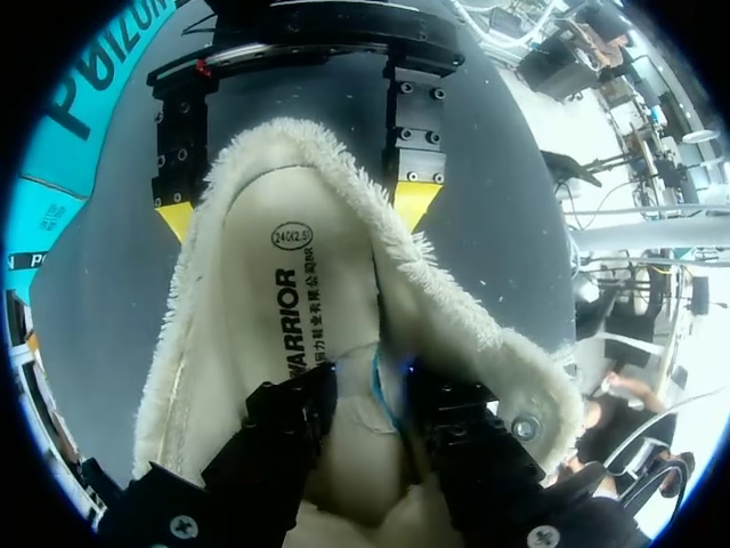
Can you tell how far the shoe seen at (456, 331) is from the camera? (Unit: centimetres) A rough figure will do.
I'd say 7 centimetres.
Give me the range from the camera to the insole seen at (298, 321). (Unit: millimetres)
About 102 millimetres.
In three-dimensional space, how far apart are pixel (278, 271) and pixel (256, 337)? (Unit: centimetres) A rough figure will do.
Best guess: 3 centimetres.
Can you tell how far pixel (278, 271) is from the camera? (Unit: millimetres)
Pixel (278, 271) sits about 98 millimetres away.
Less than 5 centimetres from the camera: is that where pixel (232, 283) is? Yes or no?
no
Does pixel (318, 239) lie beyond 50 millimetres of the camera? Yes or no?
yes
